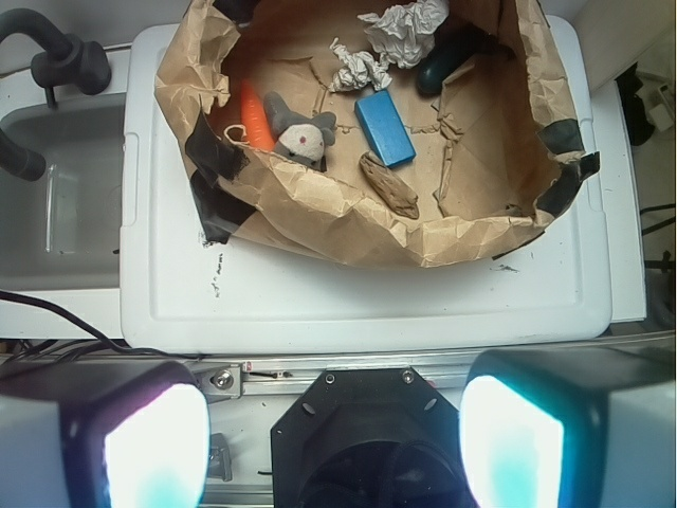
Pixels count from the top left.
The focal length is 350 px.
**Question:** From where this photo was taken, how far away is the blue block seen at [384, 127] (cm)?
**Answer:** Looks like 28.4 cm.

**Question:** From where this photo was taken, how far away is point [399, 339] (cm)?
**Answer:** Looks like 28.5 cm.

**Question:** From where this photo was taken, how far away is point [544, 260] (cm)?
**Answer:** Looks like 28.9 cm.

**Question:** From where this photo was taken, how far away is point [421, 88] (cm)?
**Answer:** Looks like 28.9 cm.

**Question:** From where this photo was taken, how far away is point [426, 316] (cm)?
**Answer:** Looks like 28.6 cm.

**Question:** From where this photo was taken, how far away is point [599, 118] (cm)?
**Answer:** Looks like 29.2 cm.

